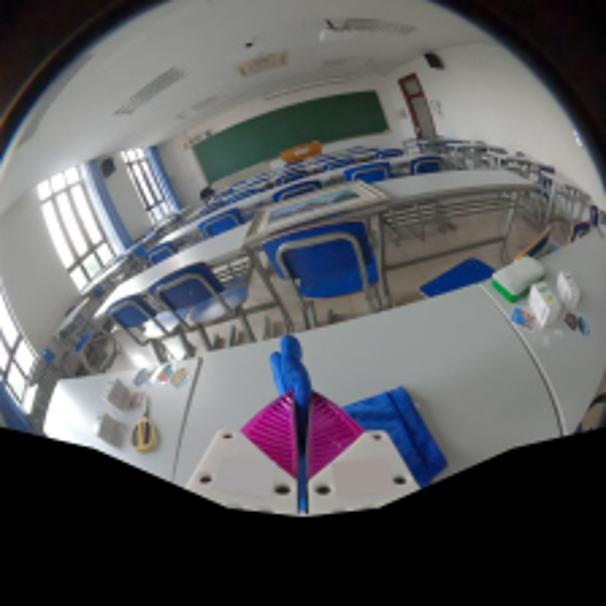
- What depth does the camera see the white tabletop at pixel (461,366) at? Round it. Spell it out.
- twenty-eight centimetres
- Say which is more distant from the camera: the surface at (106,347) or the green chalkboard at pixel (290,133).
- the green chalkboard at pixel (290,133)
- The surface at (309,239) is how far from the camera? Round it. Spell it out.
- seventy-nine centimetres
- Which has the larger distance to the camera, the surface at (469,239) or the surface at (160,142)?
- the surface at (160,142)
- The surface at (112,396) — depth? Round it. Spell it out.
- forty-two centimetres
- Say the depth of the surface at (185,185). Round it. Spell it out.
- five hundred ninety-two centimetres
